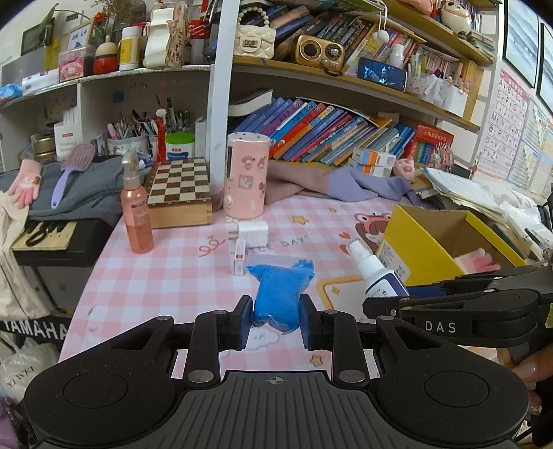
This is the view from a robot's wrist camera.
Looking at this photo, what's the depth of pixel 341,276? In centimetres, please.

About 42.1 centimetres

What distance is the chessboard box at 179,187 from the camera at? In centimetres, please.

About 51.1 centimetres

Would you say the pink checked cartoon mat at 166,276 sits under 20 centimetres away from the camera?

No

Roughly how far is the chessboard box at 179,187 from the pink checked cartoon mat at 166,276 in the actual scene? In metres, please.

About 0.224 metres

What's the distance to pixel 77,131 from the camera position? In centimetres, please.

About 54.4 centimetres

